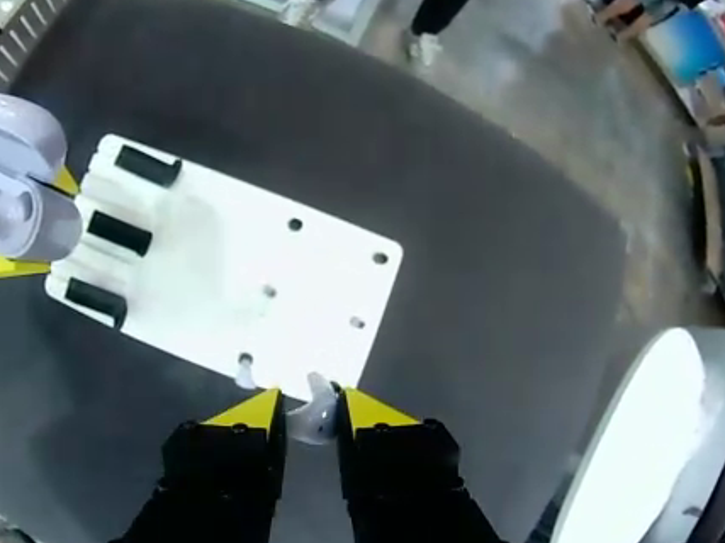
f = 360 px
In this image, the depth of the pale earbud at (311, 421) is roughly 4.4 in.
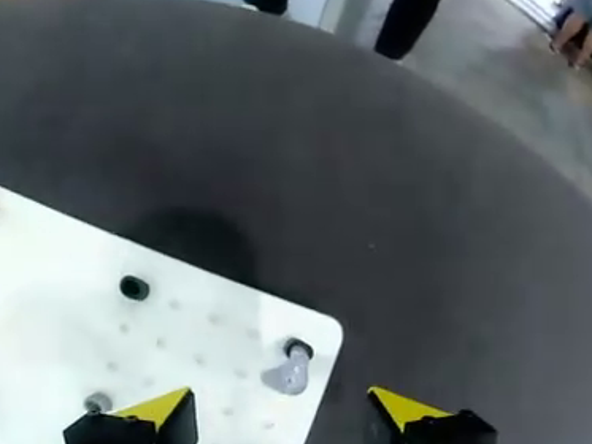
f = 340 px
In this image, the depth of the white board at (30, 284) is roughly 5.1 in.
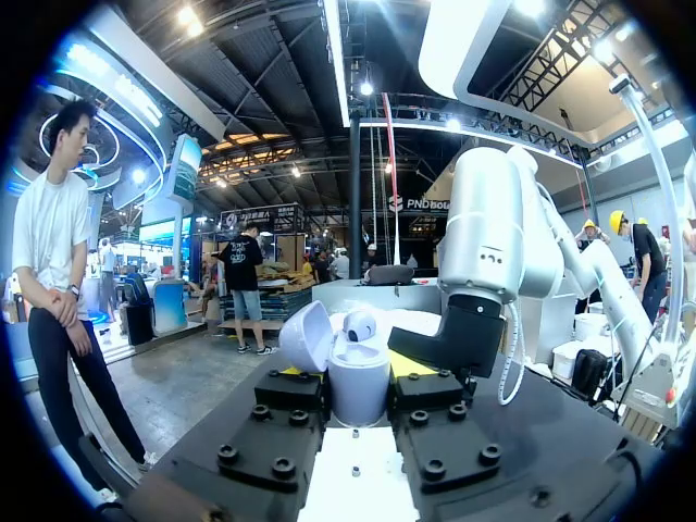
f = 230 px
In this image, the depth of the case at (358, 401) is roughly 3.3 in.
